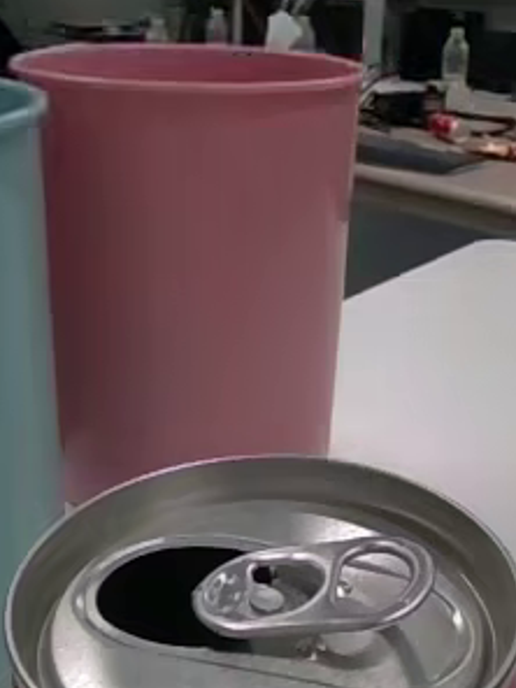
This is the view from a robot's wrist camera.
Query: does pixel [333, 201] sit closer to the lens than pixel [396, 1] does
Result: Yes
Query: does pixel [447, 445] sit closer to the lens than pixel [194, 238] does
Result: No
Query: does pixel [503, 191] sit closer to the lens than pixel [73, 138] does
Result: No
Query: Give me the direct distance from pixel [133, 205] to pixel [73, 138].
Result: About 3.6 cm
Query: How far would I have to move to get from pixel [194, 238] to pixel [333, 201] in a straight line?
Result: About 7.3 cm
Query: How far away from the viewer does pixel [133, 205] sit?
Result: About 38.3 cm
